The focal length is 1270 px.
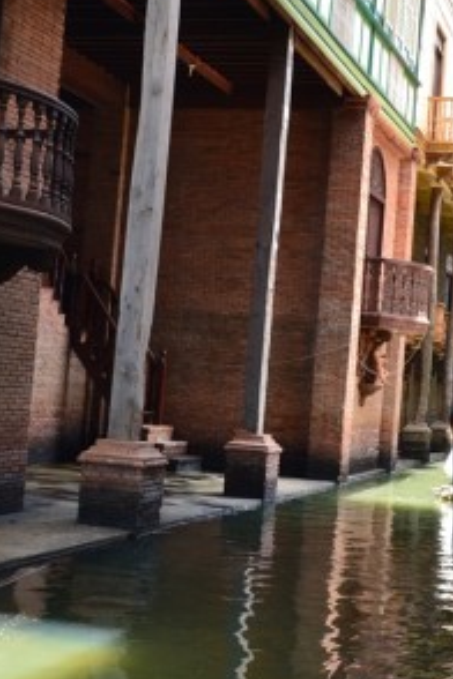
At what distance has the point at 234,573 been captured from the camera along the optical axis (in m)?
10.5

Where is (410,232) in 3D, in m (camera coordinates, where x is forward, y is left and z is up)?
(25.03, -3.66, 2.14)

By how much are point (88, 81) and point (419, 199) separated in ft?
35.3

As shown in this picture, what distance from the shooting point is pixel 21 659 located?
698 cm

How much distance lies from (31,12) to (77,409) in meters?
8.04

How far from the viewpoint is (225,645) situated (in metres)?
7.62

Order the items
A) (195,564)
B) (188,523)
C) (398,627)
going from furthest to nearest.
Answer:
(188,523) > (195,564) > (398,627)

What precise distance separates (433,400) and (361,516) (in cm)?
1789

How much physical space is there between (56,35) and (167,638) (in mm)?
7905

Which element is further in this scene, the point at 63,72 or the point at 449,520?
the point at 63,72

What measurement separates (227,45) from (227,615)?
11.9 m

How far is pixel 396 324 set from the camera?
22.7 meters

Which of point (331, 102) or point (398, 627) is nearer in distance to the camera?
point (398, 627)

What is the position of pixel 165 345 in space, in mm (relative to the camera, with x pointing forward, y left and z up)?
(21691, 1030, -96)

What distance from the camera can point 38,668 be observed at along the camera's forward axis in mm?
6792

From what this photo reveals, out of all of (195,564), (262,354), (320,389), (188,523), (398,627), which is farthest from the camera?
(320,389)

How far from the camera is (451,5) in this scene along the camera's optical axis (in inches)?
1112

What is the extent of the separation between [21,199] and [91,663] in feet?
17.2

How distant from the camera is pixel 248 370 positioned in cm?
1667

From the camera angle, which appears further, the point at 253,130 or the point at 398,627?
the point at 253,130

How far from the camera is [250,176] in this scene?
69.7 feet

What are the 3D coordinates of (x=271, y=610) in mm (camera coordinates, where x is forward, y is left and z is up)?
(8863, -317, -1891)

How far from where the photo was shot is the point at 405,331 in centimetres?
2284
